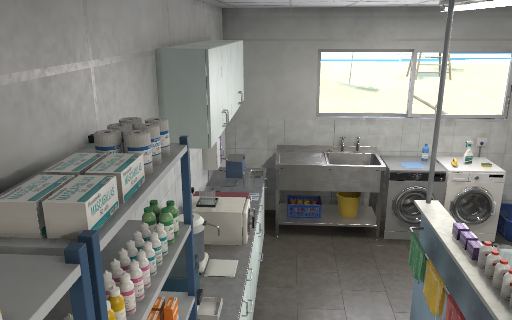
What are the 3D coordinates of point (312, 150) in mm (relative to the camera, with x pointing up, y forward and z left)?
(116, 5388, -689)

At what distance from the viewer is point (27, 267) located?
2.768ft

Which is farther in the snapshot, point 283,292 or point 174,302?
point 283,292

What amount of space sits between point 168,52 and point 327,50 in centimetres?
294.3

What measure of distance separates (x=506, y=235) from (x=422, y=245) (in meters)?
2.70

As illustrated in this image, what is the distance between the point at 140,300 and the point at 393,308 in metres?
3.08

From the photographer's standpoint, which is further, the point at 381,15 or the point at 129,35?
the point at 381,15

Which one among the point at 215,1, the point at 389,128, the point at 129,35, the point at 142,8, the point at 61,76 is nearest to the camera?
the point at 61,76

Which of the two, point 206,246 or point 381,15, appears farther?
point 381,15

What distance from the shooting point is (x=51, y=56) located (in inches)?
58.18

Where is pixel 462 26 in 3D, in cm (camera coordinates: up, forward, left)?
(147.1, 487.1, -227.6)

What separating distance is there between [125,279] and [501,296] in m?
1.59

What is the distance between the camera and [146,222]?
161.9 centimetres

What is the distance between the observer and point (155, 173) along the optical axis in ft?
4.55

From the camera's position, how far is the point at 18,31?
1297 mm

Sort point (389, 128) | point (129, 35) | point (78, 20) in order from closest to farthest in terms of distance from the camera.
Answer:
1. point (78, 20)
2. point (129, 35)
3. point (389, 128)

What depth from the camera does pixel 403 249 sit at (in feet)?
15.91

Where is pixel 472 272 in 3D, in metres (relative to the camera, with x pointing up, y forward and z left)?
(-0.533, 2.095, -1.026)

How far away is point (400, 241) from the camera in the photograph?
503.0 cm

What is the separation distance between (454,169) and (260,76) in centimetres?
240.3

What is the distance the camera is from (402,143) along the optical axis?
529.4 centimetres

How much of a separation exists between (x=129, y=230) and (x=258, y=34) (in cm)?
375.6

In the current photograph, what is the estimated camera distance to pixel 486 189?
481.4cm
